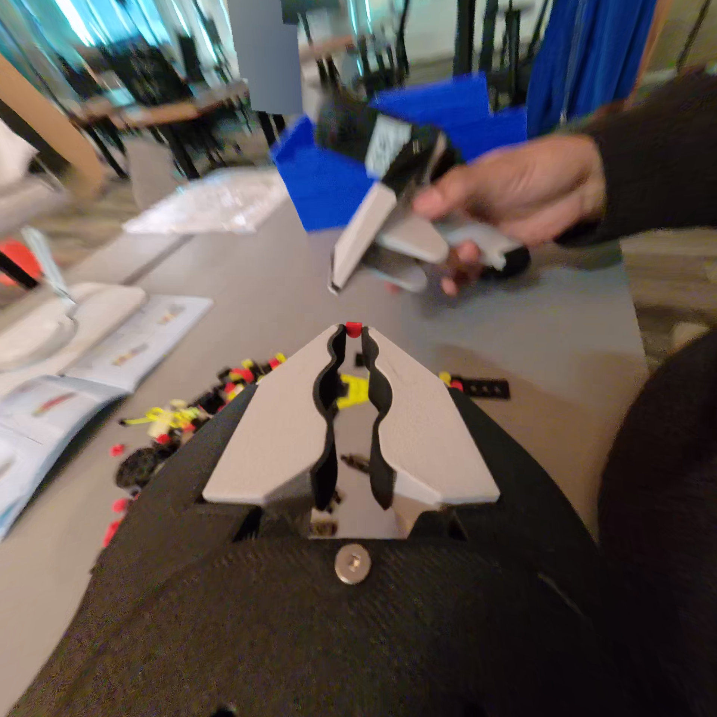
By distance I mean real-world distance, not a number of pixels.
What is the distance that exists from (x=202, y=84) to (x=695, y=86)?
3184mm

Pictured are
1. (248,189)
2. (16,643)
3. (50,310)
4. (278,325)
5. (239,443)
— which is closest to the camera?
(239,443)

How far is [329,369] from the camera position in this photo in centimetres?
10.3

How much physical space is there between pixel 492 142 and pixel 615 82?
1809 millimetres

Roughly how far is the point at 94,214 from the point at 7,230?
12.577ft

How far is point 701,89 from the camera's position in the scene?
184 mm

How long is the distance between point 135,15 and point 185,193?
6.963m

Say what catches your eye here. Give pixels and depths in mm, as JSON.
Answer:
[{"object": "open instruction booklet", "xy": [116, 357], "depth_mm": 321}, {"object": "grey table", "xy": [484, 329], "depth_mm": 259}, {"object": "blue bin", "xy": [322, 186], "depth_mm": 378}, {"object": "small red brick", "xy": [353, 328], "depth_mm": 150}]

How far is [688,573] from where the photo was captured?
111 mm

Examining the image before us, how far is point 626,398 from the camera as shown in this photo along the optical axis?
0.199 meters

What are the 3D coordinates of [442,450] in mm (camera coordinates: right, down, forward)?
(21, 23, 74)

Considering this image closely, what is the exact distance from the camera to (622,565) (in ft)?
0.438

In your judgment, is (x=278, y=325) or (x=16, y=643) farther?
(x=278, y=325)

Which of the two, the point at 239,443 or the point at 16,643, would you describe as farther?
the point at 16,643

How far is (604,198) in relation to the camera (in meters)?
0.211

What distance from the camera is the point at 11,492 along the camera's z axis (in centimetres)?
22.4

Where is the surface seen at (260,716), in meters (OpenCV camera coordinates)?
(-0.012, 0.043, 0.036)

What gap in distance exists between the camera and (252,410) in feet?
0.282
